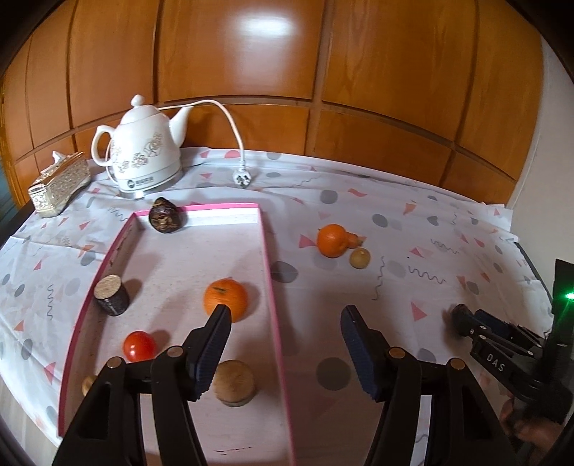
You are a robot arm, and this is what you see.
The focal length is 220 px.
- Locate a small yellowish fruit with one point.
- (360, 258)
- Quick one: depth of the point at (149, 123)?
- roughly 0.288m
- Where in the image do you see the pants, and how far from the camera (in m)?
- not found
